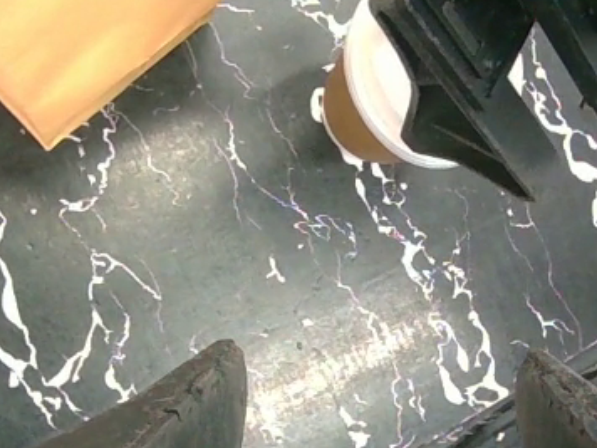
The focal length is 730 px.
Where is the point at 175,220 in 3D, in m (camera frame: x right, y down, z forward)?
(-0.064, -0.001, 0.395)

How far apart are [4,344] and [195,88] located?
16.2 centimetres

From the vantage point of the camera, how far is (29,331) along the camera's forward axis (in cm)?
37.3

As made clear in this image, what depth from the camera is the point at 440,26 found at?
212mm

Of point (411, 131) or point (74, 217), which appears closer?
point (411, 131)

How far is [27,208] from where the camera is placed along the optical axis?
14.88 inches

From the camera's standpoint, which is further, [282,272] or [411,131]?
[282,272]

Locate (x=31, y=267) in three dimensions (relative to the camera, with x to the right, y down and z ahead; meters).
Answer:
(-0.131, 0.022, 0.376)

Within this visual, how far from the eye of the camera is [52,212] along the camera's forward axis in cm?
38.0

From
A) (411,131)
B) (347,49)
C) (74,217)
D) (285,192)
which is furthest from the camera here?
(285,192)

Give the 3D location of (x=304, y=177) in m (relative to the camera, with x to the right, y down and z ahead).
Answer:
(0.005, -0.026, 0.414)

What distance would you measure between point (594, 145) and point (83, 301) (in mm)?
329

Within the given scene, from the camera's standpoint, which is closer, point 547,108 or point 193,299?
point 193,299

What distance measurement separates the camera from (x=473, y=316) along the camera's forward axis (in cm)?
43.4

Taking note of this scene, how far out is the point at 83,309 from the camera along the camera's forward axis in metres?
0.380

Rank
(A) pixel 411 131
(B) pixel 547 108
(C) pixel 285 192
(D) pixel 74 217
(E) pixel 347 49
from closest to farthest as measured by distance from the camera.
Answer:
(A) pixel 411 131, (E) pixel 347 49, (D) pixel 74 217, (C) pixel 285 192, (B) pixel 547 108

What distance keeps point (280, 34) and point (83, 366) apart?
0.681ft

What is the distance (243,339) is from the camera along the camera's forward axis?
39.9cm

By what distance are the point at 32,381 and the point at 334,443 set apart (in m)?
0.162

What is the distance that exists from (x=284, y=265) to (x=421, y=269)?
0.084 m

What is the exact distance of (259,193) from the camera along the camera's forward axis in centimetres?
40.7

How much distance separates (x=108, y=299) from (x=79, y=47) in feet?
0.495

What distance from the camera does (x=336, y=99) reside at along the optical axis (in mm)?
394
